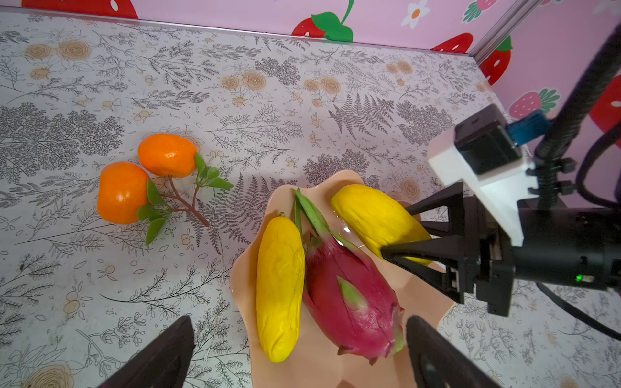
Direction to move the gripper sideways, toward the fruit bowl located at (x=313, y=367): right.
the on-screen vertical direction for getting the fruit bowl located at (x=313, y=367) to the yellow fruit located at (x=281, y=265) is up
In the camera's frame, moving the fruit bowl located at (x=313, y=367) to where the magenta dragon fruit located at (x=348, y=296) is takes 3 cm to the right, 8 cm up and 3 cm back.
